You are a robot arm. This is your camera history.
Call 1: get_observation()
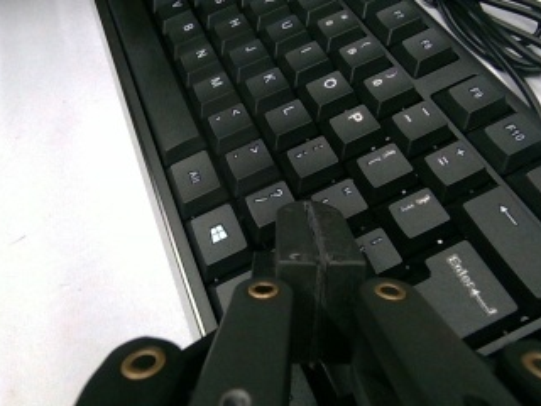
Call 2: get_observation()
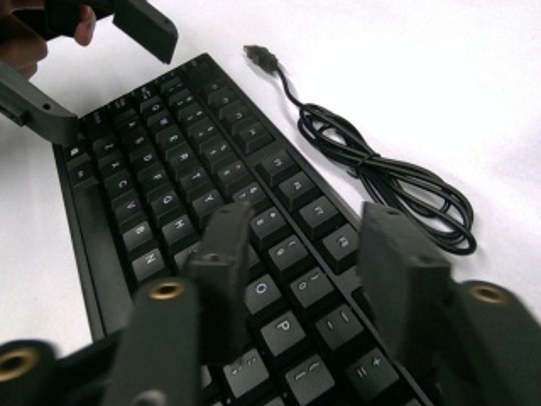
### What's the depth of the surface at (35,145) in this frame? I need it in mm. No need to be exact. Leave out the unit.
278

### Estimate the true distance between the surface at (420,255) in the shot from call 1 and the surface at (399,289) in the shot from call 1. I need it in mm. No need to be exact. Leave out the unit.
44

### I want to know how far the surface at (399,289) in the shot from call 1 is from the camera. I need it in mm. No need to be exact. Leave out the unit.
67

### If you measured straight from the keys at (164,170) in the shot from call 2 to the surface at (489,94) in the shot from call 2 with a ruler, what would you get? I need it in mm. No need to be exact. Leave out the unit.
199

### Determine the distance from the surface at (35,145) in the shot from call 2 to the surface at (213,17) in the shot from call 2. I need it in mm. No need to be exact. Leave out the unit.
196

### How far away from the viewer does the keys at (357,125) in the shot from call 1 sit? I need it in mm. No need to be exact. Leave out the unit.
126

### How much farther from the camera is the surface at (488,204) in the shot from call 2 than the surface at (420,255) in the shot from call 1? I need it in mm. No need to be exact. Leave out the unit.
72

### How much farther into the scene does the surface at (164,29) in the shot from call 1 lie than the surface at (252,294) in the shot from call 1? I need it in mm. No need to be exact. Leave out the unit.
101

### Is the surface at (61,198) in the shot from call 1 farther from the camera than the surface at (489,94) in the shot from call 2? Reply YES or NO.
NO

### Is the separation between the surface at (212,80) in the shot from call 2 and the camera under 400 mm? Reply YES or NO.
YES

